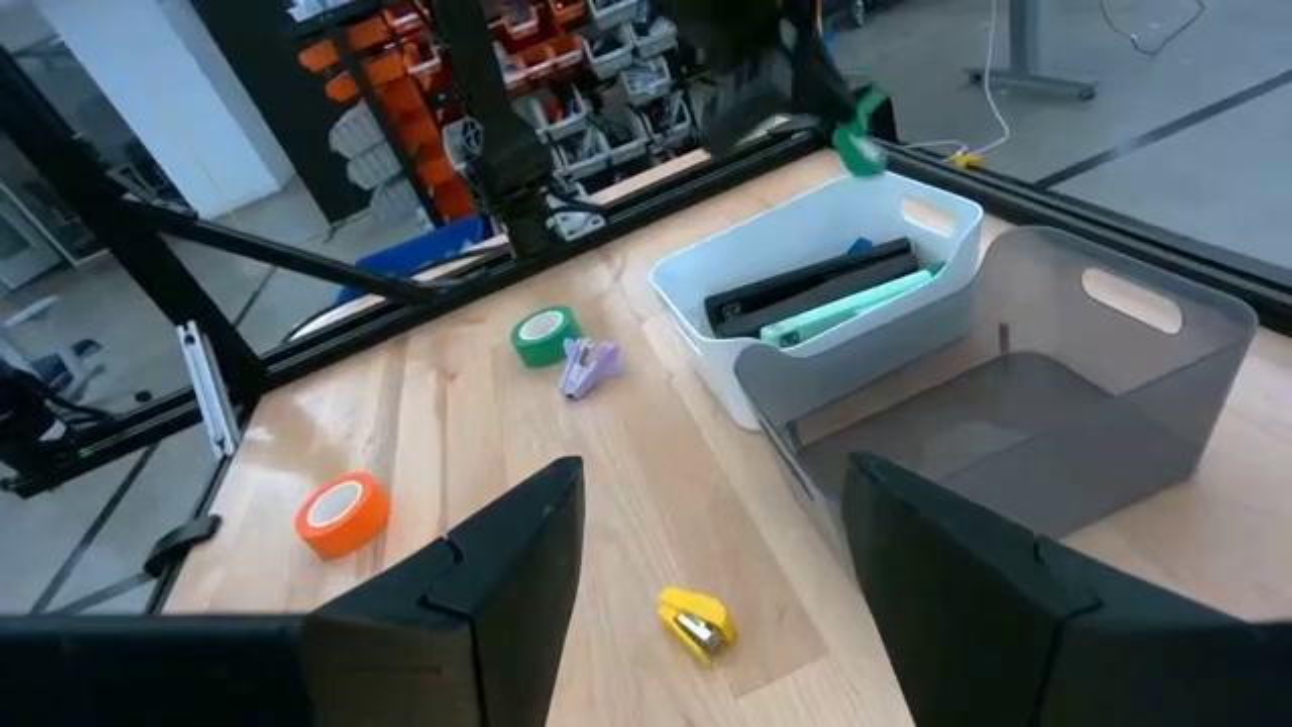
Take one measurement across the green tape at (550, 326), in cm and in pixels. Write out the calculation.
Actual span ~ 5.9 cm
Edge pixels: (516, 352), (576, 322)
Span in pixels = sqrt((576 - 516)**2 + (352 - 322)**2) = 67 px
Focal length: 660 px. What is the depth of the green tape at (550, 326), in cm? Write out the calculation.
Distance from the camera = focal length * actual span / span in pixels = 660 * 5.9 / 67 = 58.1 cm
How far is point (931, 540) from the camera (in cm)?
7.8
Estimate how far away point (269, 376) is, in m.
0.739
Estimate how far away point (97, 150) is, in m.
0.603
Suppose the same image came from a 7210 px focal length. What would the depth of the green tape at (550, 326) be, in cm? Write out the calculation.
Distance from the camera = focal length * actual span / span in pixels = 7210 * 5.9 / 67 = 634.9 cm
